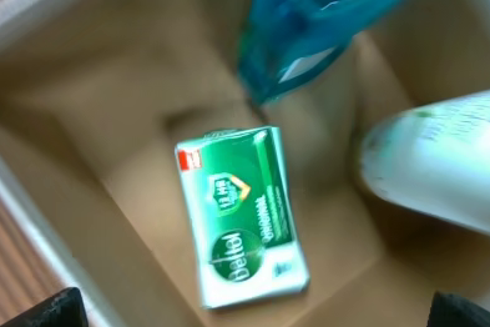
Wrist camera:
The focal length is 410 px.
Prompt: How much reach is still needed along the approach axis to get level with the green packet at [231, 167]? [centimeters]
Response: approximately 11.7 centimeters

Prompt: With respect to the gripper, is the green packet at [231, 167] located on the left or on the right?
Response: left

